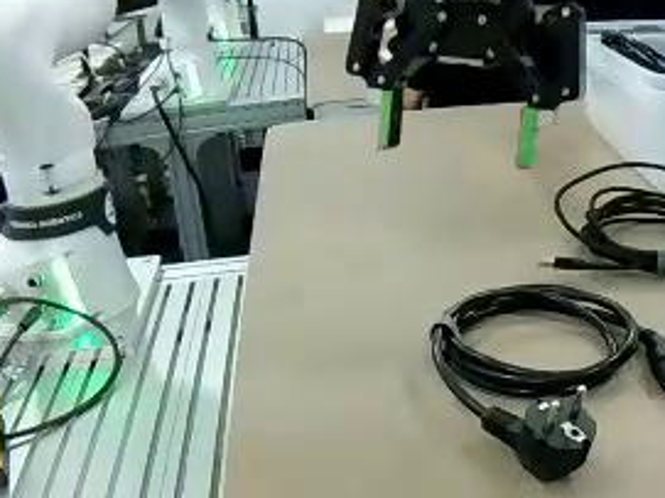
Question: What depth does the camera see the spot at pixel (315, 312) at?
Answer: roughly 63.8 cm

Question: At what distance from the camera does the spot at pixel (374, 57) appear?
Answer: roughly 55.2 cm

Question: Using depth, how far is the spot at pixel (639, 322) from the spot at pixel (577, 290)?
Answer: roughly 4.9 cm

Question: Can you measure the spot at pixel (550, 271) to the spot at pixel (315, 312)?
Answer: roughly 18.2 cm

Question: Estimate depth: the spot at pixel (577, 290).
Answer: roughly 59.1 cm

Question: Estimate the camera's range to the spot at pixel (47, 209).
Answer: roughly 92.6 cm

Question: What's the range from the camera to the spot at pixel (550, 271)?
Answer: roughly 65.8 cm

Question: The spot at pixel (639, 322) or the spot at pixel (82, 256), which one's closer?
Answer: the spot at pixel (639, 322)

